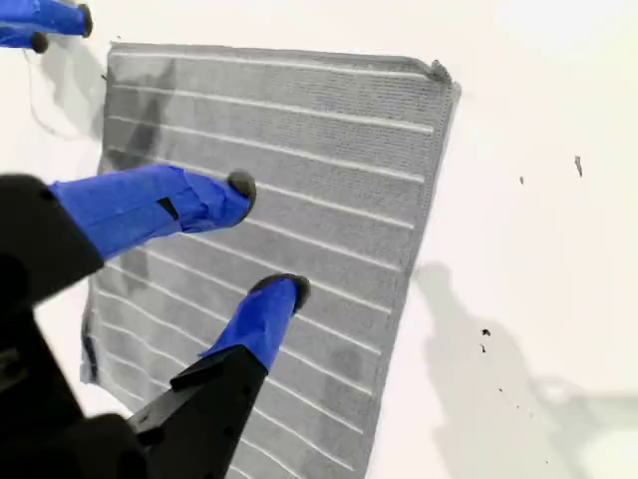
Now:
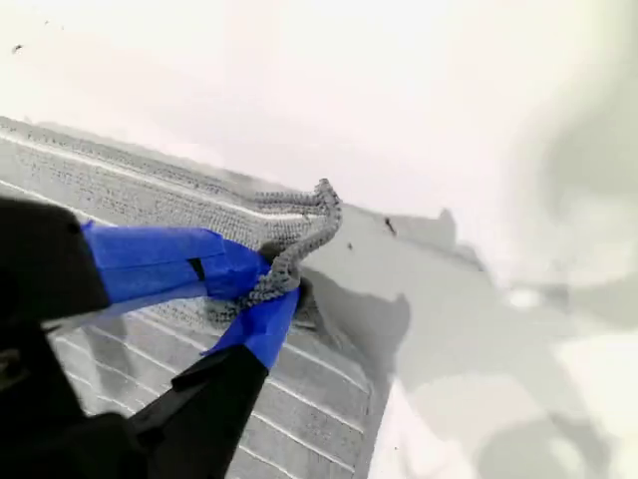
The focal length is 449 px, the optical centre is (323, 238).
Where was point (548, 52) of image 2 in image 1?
out of view
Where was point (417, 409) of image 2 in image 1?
[551, 414]
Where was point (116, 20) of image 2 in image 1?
out of view
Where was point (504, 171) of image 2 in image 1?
out of view
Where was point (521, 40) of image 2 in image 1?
out of view
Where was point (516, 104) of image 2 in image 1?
out of view
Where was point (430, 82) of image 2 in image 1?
out of view
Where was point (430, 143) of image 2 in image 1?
out of view
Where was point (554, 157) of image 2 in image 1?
out of view
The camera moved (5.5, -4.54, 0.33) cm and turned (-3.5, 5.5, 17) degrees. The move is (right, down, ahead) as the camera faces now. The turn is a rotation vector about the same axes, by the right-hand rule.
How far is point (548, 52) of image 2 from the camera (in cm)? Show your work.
In image 1: out of view, so can't triangulate
Depth by eye ≈ 15.3 cm
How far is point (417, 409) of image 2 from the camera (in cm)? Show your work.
In image 1: (551, 414)
Lens distortion: small
Corrected for the turn = (551, 414) rotated by (3.5, -5.5, -17) degrees = (531, 313)
Disparity in x = 531 − 417 = 114 px
Pixels from centre = 531 − 323 = 208 px
Depth = (focal length × move right − pixels from centre × move ahead) ÷ disparity = (449 × 5.5 − 208 × 0.33) ÷ 114 = (2469.5 − 68.64) ÷ 114 = 2400.86 ÷ 114 = 21.1 cm
